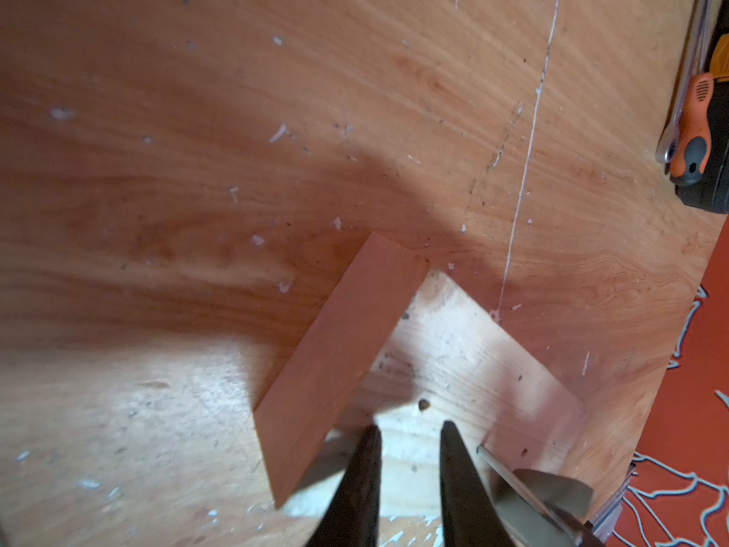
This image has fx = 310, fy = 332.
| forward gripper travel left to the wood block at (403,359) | 9 mm |
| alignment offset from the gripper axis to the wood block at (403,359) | left 1 mm and up 21 mm |
